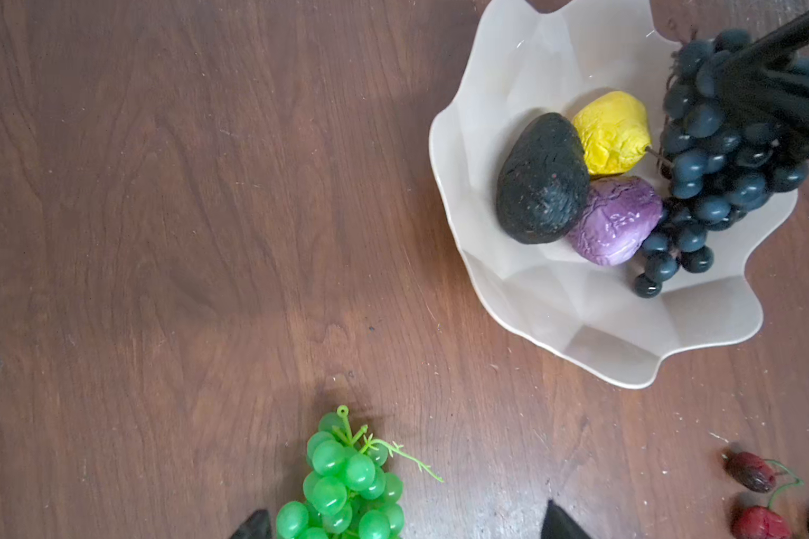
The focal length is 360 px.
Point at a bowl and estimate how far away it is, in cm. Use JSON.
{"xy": [546, 61], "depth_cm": 26.3}
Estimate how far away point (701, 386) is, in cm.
29.6
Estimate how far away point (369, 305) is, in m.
0.261
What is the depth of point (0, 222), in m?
0.232
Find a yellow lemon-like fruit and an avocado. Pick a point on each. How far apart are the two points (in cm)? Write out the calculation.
Yellow lemon-like fruit: pixel (613, 129), depth ≈ 24.4 cm
Avocado: pixel (542, 178), depth ≈ 22.8 cm
Difference across the image ≈ 6.6 cm
Depth difference = 24.4 - 22.8 = 1.6 cm
Straight-line distance = √(difference across the image² + depth difference²) = √(6.6² + 1.6²) = 6.8 cm
